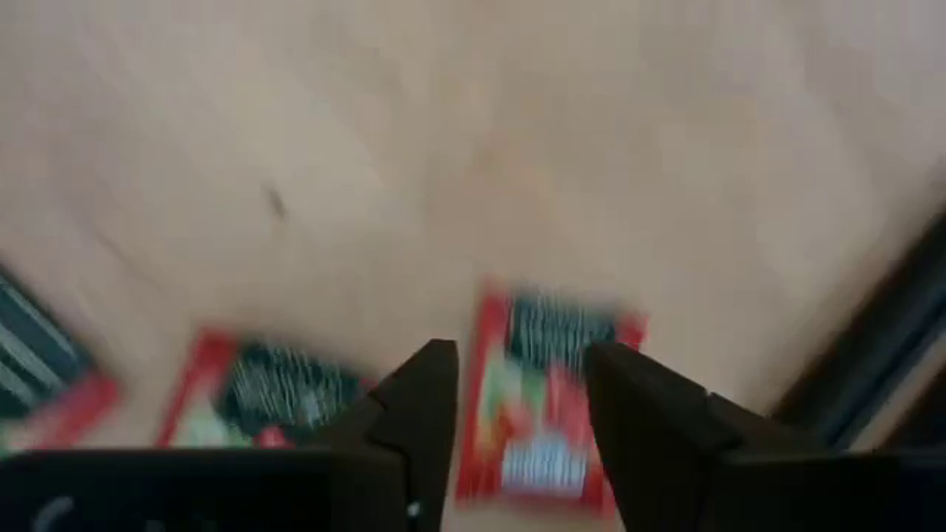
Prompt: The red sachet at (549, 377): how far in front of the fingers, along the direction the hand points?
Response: 0.055 metres

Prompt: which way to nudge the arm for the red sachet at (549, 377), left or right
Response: right

